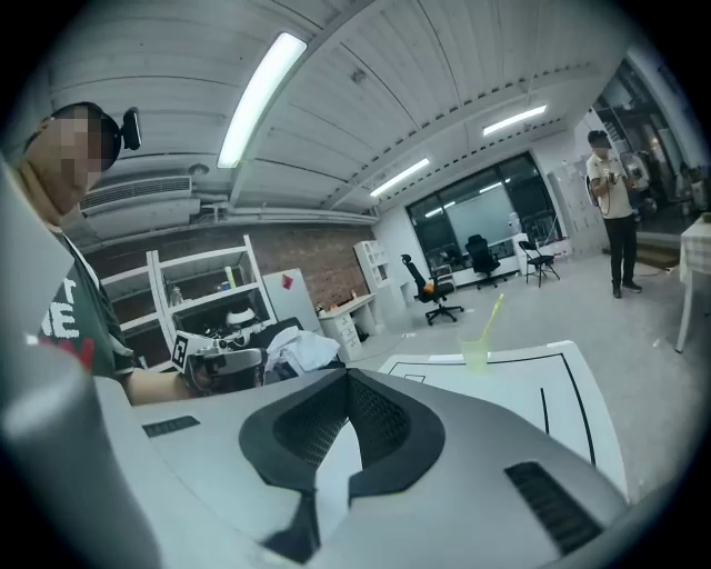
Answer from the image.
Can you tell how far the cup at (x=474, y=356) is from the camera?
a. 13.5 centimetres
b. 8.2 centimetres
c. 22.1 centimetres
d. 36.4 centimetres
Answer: d. 36.4 centimetres
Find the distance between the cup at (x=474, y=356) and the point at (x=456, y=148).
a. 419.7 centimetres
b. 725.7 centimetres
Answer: a. 419.7 centimetres
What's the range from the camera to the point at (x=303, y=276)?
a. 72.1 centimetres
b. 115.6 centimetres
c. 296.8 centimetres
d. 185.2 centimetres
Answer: c. 296.8 centimetres
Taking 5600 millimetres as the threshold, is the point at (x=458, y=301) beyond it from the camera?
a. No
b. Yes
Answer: a. No
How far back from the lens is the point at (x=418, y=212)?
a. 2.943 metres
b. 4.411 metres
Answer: b. 4.411 metres
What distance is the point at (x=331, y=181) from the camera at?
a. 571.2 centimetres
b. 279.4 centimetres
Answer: b. 279.4 centimetres
